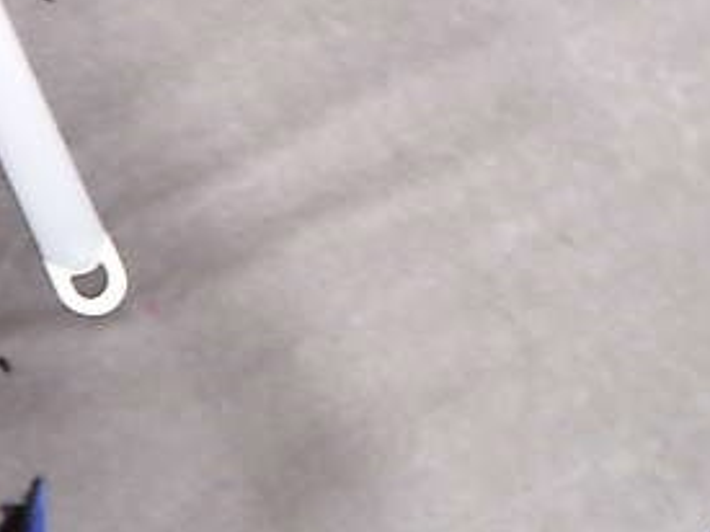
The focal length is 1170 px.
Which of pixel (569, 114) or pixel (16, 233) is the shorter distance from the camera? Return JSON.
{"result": "pixel (16, 233)"}
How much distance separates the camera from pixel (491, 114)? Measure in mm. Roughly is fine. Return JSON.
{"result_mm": 393}
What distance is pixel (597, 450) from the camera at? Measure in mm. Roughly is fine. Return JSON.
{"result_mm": 353}
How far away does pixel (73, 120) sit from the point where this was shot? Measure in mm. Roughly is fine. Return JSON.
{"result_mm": 362}
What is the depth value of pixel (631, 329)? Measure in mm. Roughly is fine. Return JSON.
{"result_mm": 372}
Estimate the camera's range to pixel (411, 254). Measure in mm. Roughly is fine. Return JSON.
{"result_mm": 366}
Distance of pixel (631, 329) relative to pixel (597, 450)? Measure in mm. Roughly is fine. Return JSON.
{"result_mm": 43}
